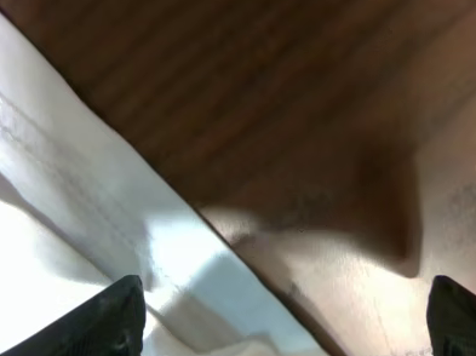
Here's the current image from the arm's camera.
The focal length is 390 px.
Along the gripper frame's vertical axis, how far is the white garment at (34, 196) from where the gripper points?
25mm up
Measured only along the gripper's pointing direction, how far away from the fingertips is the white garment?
9mm
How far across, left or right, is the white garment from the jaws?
60mm to the left
